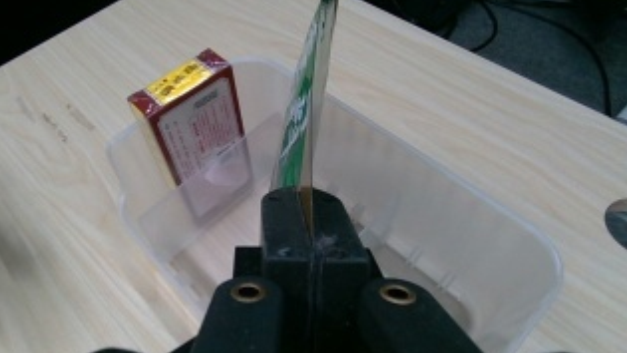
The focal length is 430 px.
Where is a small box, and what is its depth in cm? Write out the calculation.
Pixel: (186, 106)
Edge pixels: (149, 143), (235, 90)
Size in the image = √((235 − 149)² + (143 − 90)²) = 101 px
Physical size ≈ 6.1 cm
Distance from the camera = focal length × physical size ÷ size in the image = 430 × 6.1 ÷ 101 = 26.0 cm
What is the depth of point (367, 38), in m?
0.443
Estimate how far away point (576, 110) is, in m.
0.363
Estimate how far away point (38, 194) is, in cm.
37.3
